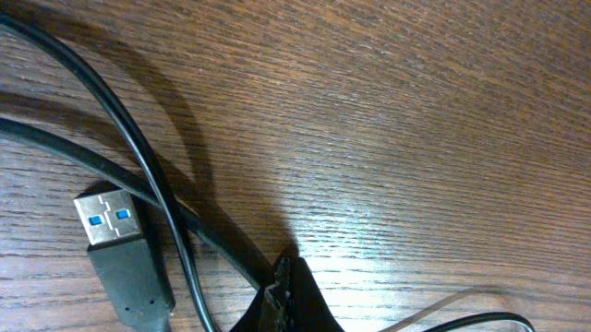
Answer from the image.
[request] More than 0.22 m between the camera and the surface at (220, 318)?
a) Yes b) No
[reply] b
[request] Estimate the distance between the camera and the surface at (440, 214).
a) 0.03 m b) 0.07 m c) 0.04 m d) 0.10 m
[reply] d
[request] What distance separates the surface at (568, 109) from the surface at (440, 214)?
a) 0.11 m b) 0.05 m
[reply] b
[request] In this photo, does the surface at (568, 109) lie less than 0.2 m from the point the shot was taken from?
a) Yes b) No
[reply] a
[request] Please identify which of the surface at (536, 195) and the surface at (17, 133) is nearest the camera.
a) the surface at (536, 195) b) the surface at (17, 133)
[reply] b
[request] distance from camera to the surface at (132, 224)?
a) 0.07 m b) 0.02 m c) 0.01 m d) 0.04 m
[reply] a
